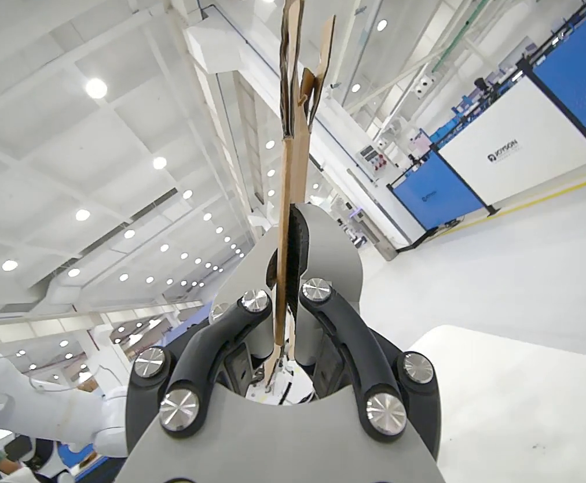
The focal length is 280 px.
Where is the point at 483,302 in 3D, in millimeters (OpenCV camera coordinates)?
(1347, 441, 1948)

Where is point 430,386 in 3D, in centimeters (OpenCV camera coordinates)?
(3.3, 3.6, 6.8)

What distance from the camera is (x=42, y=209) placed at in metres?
3.618

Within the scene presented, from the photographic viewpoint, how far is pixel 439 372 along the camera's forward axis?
501 mm

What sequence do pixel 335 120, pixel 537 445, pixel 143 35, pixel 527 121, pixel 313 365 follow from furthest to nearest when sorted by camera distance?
1. pixel 335 120
2. pixel 143 35
3. pixel 527 121
4. pixel 537 445
5. pixel 313 365

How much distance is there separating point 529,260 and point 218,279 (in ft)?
19.381

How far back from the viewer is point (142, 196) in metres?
4.732

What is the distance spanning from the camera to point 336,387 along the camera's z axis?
80 millimetres

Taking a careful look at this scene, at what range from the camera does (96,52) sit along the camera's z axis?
2.744m

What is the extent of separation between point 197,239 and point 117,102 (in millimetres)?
3727

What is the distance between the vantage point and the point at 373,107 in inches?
220.04

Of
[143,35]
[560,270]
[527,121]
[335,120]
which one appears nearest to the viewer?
[560,270]

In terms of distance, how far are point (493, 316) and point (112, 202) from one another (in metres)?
5.067

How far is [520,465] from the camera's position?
0.899ft

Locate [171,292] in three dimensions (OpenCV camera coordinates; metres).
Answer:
(-2.933, 1.216, 6.701)

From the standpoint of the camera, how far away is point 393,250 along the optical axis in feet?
14.645

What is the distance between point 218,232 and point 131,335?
299.1 centimetres

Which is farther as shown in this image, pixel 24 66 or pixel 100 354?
pixel 100 354

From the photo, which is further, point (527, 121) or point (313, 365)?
point (527, 121)

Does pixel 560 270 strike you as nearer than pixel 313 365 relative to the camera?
No

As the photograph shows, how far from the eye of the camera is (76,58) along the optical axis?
2638 millimetres

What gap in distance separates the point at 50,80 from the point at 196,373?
3976 mm

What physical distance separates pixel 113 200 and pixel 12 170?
143.2cm
